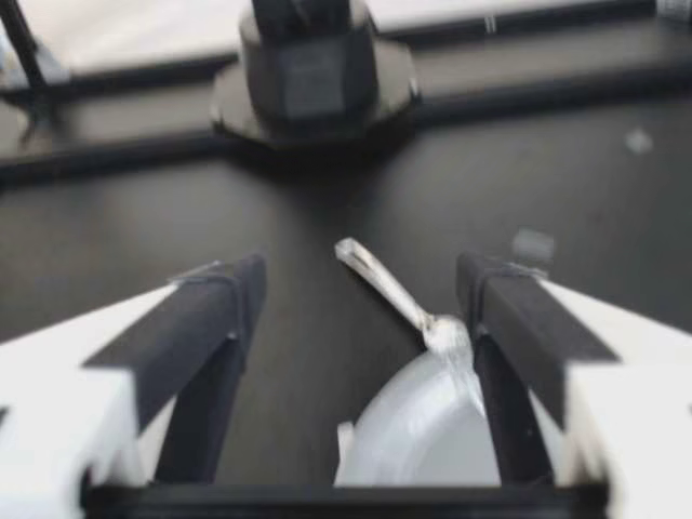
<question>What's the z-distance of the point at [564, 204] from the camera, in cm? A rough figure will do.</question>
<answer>54 centimeters.</answer>
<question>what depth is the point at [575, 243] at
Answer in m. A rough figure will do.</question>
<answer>0.50 meters.</answer>
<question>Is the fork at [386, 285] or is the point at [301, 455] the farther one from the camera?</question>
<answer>The fork at [386, 285].</answer>
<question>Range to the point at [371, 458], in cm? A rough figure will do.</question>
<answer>38 centimeters.</answer>
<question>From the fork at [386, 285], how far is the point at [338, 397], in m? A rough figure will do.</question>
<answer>0.10 meters.</answer>
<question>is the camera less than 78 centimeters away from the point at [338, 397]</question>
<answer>Yes.</answer>
